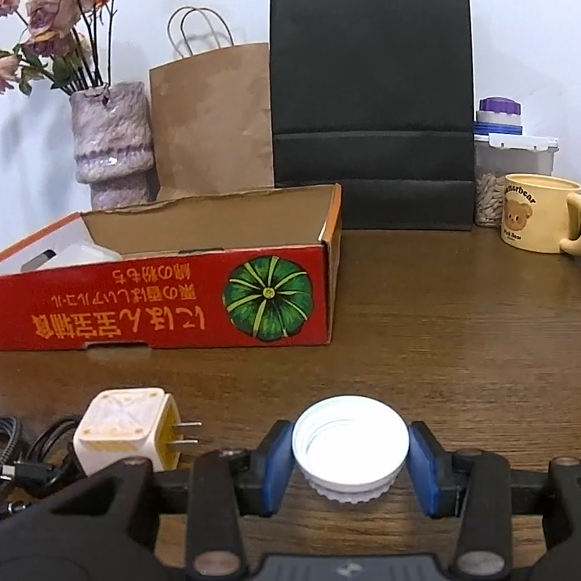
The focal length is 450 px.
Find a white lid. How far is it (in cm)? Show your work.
Location: (350, 449)
Endpoints: (292, 434), (404, 462)
Apparent size = √((404 − 292)² + (462 − 434)²) = 115 px
True size ≈ 3.5 cm
Distance = focal length × true size ÷ apparent size = 450 × 3.5 ÷ 115 = 13.7 cm
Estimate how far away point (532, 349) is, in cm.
28.8
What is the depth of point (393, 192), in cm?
54.3
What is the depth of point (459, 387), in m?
0.255
